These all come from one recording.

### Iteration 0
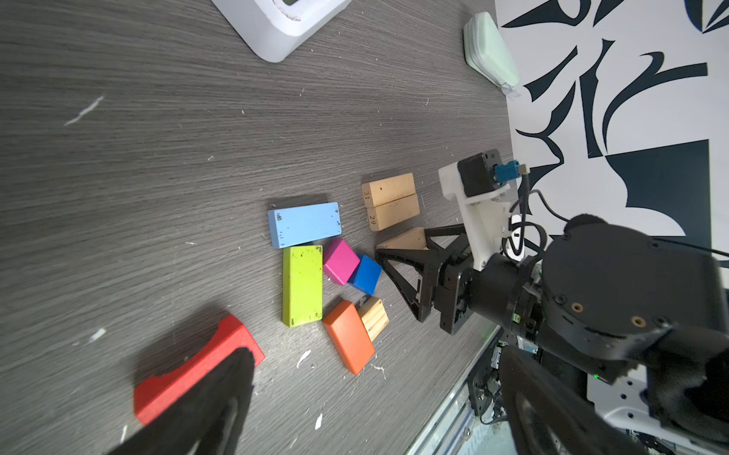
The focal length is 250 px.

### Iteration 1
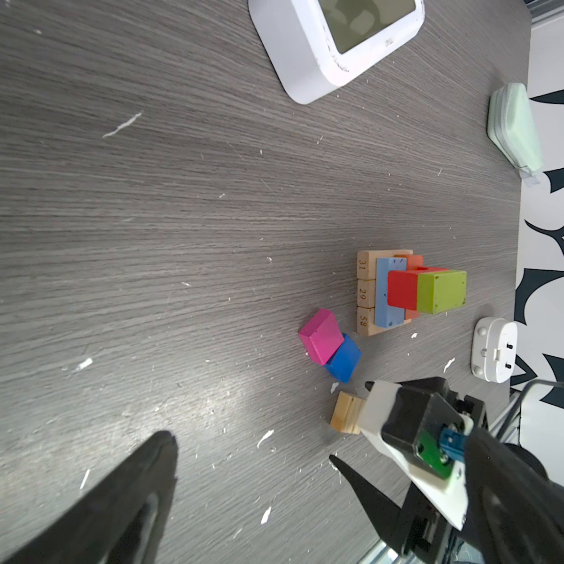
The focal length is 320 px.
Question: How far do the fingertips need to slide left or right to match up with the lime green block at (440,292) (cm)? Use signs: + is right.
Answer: 10.4

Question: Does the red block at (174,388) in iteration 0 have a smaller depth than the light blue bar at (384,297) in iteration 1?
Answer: yes

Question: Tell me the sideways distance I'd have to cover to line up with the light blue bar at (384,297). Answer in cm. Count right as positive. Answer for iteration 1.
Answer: 6.6

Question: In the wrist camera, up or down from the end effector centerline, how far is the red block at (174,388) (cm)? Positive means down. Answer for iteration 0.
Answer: 5.2

